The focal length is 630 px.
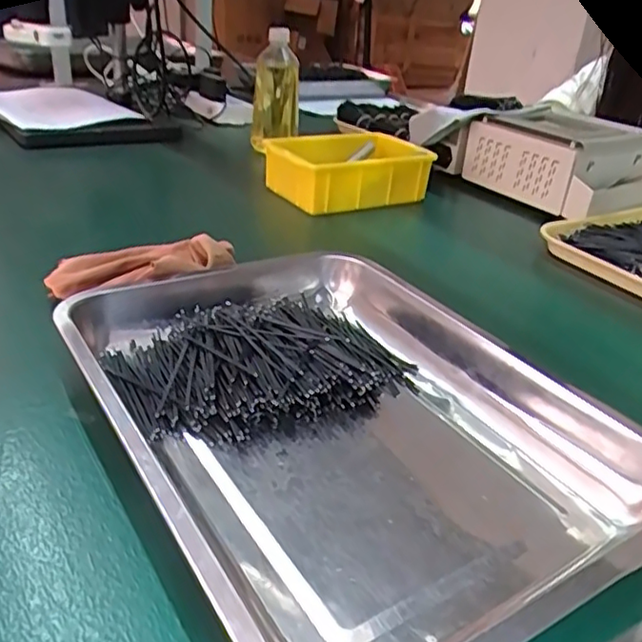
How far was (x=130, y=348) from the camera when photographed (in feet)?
1.48

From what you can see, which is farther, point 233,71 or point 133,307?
point 233,71

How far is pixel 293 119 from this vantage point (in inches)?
39.85

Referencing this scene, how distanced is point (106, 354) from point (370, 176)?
17.51 inches

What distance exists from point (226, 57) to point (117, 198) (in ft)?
2.25

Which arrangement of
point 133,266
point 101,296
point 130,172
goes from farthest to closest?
point 130,172 > point 133,266 > point 101,296

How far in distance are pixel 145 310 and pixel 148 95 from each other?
26.30 inches

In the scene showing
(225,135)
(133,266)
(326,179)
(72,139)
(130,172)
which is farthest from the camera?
(225,135)

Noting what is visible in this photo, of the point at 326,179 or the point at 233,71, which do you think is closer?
the point at 326,179

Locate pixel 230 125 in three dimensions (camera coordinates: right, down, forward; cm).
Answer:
(-16.5, -35.6, 114.5)

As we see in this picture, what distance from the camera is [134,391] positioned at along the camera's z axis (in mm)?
419

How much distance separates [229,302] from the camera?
1.548ft

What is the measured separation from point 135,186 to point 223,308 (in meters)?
0.61

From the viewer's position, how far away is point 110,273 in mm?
512

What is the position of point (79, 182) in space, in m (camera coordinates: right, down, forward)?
(-0.357, -0.205, 0.931)

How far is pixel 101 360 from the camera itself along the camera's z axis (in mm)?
438

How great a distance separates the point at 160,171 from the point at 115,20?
31.9cm

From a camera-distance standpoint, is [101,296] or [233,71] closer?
[101,296]

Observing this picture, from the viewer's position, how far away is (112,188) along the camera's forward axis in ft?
3.28

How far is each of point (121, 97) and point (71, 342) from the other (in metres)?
0.74

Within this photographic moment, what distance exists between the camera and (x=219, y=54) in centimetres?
149.7

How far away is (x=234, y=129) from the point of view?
1.16m

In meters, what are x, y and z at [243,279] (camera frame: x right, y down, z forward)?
(-0.062, -0.033, 0.507)
